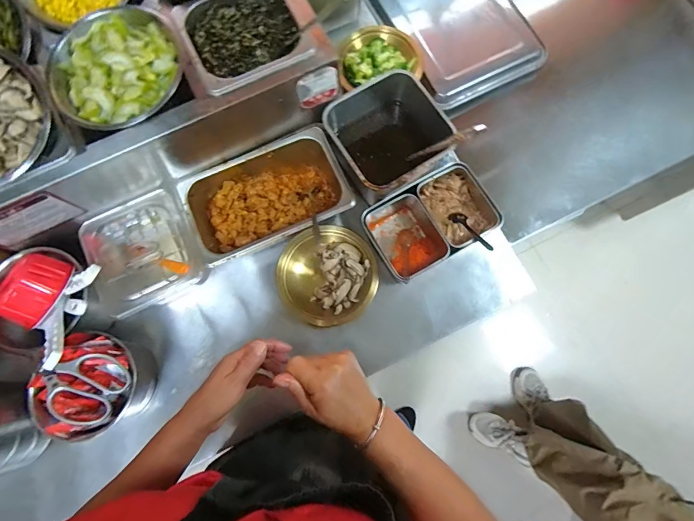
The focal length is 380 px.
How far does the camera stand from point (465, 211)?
2.294 ft

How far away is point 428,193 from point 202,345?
492 mm

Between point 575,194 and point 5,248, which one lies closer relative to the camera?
point 5,248

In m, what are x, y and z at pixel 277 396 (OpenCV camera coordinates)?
(-0.121, 0.240, 0.678)

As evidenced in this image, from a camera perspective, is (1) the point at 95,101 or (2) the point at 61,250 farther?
(2) the point at 61,250

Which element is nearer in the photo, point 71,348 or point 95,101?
point 95,101

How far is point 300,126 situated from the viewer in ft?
2.15

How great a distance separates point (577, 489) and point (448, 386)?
0.54 meters

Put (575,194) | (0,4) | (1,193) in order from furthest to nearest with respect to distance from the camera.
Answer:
(575,194)
(0,4)
(1,193)

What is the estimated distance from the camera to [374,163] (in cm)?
81.6

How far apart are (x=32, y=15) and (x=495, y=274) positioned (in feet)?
2.71

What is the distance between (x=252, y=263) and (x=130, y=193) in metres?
0.23

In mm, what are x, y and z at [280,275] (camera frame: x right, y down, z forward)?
(-114, 25, 670)

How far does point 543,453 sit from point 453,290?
2.099ft

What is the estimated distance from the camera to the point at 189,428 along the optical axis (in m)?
0.43

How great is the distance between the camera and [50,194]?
1.752 ft

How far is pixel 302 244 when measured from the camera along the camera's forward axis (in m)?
0.68

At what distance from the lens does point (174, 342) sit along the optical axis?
0.69 metres

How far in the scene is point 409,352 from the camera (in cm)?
66.0

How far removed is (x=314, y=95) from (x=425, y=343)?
1.478ft

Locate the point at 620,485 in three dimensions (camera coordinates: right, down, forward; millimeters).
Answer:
(615, 505, 836)

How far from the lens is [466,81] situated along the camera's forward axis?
0.77 metres

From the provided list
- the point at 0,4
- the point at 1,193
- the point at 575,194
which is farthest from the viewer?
the point at 575,194
